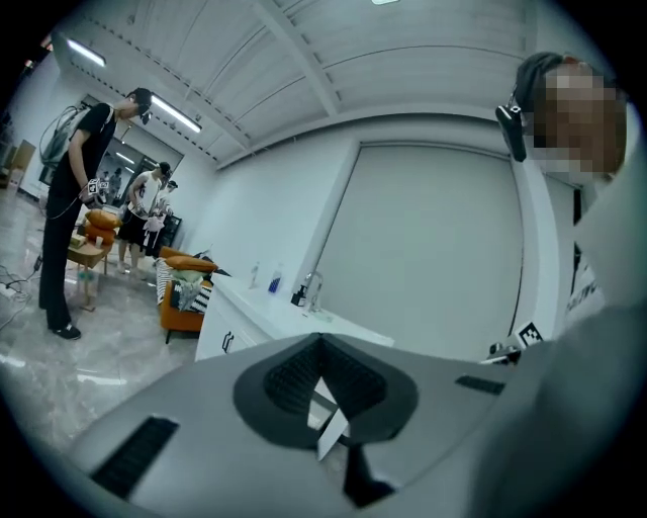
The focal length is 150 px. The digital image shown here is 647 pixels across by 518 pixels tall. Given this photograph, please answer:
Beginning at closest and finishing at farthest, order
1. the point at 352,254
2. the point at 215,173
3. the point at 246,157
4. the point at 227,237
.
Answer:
the point at 352,254
the point at 227,237
the point at 246,157
the point at 215,173

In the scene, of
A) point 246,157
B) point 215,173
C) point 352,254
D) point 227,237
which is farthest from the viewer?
point 215,173

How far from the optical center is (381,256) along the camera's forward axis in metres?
1.072

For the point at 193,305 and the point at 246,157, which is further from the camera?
the point at 246,157

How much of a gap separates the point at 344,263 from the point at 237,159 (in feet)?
11.285

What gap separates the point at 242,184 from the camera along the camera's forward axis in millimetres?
2255

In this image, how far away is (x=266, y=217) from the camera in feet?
5.233

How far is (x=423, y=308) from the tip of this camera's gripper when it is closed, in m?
1.013

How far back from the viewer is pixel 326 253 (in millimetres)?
1295

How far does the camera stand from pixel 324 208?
1.240 meters

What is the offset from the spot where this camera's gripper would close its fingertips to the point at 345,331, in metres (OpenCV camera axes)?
(0.109, 0.328, 0.636)

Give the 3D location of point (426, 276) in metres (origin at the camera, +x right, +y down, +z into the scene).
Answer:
(0.686, 0.121, 0.896)

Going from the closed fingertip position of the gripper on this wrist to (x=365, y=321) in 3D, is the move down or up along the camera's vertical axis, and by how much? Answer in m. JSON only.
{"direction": "down", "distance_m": 0.383}

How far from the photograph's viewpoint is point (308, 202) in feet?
4.411

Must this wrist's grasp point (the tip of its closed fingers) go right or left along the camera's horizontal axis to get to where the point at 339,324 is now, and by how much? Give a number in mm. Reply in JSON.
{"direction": "right", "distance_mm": 86}

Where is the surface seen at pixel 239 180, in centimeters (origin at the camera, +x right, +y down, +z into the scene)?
(-152.6, -142.3, 239.1)

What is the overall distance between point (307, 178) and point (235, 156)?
8.433 ft

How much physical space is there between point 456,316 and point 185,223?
5028mm

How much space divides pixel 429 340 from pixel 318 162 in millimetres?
1843

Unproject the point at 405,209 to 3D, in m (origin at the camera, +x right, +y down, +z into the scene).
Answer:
(0.651, -0.383, 1.079)

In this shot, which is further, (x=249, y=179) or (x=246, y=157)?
(x=246, y=157)

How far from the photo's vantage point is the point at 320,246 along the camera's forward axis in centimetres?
129.9

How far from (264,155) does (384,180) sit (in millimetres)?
2183

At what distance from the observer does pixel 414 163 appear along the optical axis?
113.7cm

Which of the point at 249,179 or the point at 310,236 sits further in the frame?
the point at 249,179

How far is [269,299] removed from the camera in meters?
0.857

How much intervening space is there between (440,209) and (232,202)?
9.036 ft
